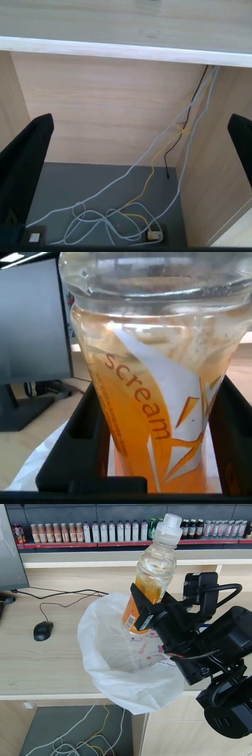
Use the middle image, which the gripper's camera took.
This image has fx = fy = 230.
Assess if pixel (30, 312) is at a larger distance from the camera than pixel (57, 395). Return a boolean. False
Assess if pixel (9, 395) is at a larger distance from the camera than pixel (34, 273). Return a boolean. True
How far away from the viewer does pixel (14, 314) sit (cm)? 55.9 cm
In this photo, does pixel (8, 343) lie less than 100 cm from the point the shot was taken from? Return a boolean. True
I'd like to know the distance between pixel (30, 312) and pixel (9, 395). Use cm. 25.9 cm
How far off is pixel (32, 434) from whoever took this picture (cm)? 52.4 cm
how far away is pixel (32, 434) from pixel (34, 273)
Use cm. 36.1 cm
